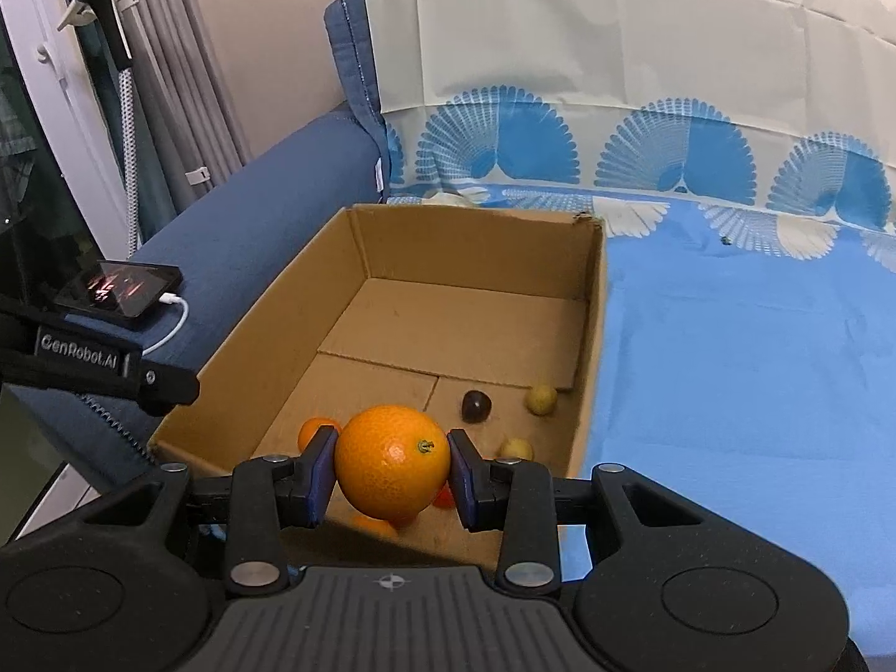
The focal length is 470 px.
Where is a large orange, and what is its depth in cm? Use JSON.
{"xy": [392, 454], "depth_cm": 11.7}
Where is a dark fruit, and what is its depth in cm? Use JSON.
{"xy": [476, 406], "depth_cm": 37.4}
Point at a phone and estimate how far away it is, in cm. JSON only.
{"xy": [109, 291], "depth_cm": 39.5}
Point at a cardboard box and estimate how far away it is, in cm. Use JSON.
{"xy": [410, 305], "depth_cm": 51.3}
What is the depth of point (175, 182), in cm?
86.4
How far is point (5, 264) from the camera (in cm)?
123.8
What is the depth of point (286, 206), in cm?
54.5
